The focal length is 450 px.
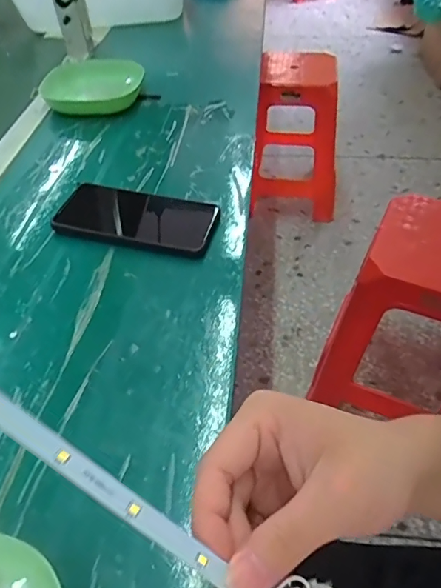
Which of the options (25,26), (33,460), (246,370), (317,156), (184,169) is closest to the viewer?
(33,460)

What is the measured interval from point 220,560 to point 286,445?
2.14 inches

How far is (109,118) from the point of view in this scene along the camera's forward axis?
0.638 m

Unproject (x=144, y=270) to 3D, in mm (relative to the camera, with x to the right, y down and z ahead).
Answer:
(-73, -22, 432)

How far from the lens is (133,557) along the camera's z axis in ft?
0.876

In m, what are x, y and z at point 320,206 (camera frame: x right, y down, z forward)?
(0.377, -0.329, 1.688)

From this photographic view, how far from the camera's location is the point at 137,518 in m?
0.167

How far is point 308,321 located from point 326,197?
1.907ft

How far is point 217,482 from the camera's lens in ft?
0.633

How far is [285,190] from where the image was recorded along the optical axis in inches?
64.79

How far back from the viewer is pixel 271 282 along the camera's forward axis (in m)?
1.461

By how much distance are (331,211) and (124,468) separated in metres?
1.537

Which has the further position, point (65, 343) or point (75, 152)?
point (75, 152)

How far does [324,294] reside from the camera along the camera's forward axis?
1426 mm

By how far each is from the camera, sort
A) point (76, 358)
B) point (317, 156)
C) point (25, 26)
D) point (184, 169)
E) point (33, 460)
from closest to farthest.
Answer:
point (33, 460) < point (76, 358) < point (184, 169) < point (25, 26) < point (317, 156)

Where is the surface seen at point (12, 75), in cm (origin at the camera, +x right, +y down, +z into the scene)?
(-37.6, -39.5, 81.1)

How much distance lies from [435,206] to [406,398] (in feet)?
1.717

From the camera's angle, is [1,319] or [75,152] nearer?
[1,319]

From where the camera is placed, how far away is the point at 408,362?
1237 millimetres

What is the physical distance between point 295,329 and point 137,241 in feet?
3.027

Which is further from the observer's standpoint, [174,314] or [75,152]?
[75,152]

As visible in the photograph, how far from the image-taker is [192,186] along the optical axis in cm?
52.6

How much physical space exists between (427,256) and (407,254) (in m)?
0.037
